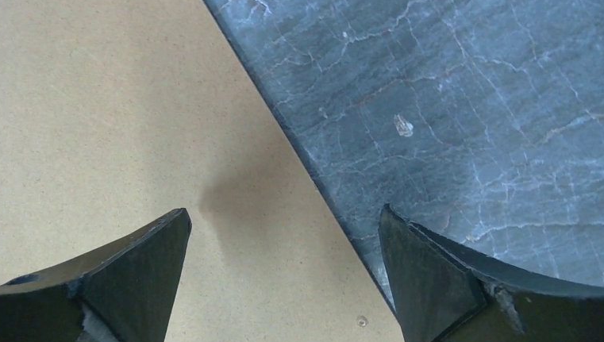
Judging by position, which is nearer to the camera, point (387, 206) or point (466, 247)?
point (466, 247)

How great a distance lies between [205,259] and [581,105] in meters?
0.17

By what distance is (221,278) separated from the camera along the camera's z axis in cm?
17.2

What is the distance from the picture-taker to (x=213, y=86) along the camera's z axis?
154mm

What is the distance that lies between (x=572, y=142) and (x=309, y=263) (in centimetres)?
12.0

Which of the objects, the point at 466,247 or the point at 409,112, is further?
the point at 409,112

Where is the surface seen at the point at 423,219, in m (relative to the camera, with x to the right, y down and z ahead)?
(0.053, 0.021, 0.153)

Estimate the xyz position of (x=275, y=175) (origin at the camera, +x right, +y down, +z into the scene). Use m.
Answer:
(-0.013, 0.002, 0.158)

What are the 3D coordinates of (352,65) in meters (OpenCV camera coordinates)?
(0.021, -0.044, 0.144)

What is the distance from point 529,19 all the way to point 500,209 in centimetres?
7.5

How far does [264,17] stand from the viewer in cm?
14.5

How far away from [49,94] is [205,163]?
88 mm

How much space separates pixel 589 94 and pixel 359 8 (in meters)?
0.09

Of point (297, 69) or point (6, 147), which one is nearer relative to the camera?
point (297, 69)

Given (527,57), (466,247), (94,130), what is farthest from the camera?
(94,130)

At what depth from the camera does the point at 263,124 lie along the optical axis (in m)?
0.15

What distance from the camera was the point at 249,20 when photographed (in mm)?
146

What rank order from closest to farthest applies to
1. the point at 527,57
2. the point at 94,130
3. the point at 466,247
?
the point at 466,247, the point at 527,57, the point at 94,130

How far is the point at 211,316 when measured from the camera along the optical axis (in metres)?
0.18

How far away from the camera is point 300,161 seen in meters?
0.15

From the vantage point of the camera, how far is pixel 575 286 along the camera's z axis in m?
0.07

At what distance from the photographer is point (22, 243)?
0.18 metres

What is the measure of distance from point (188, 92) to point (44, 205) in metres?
0.11
